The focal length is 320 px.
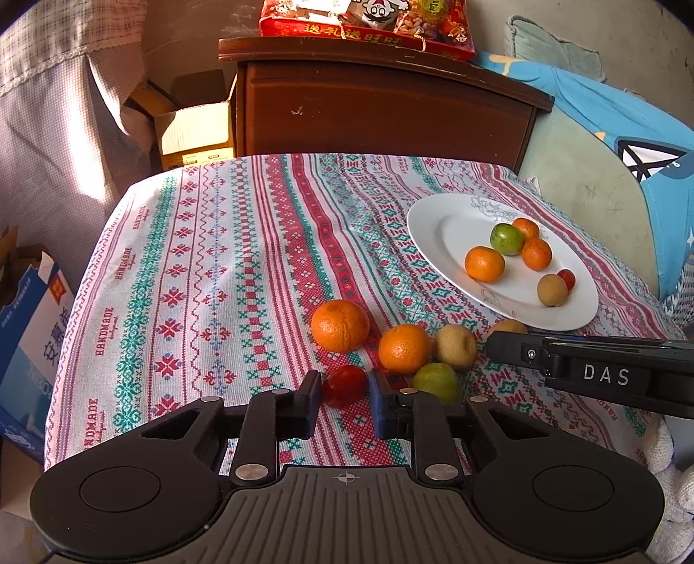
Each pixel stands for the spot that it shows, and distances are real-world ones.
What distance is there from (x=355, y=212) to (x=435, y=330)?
151mm

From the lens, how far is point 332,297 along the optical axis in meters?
0.224

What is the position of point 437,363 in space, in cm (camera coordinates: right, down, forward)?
(4.8, 3.4, 16.8)

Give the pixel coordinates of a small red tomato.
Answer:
(344, 385)

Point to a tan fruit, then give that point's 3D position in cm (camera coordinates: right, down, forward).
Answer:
(456, 345), at (6.1, 2.6, 17.7)

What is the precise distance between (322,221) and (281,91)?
0.189 meters

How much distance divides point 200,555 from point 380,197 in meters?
0.329

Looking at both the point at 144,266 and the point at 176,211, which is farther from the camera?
the point at 176,211

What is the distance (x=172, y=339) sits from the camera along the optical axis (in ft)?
0.589

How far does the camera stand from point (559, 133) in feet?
1.272

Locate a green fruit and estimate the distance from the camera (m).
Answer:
(435,382), 0.156 m

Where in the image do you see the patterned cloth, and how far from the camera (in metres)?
[208, 269], 0.227 metres

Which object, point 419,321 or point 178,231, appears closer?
point 419,321

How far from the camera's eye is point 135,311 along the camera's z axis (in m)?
0.188

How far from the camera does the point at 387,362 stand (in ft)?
0.570

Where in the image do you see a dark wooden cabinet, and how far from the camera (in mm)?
[382,108], 367 mm

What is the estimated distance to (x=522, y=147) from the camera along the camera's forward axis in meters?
0.454

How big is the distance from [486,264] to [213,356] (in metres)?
0.201

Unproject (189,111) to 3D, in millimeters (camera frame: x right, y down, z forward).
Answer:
(-250, -297, 403)

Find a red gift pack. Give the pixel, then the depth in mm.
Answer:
[369,21], 418 mm

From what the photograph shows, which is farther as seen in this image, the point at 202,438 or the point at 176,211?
the point at 176,211

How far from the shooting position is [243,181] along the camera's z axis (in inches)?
12.93

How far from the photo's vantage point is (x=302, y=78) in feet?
1.042
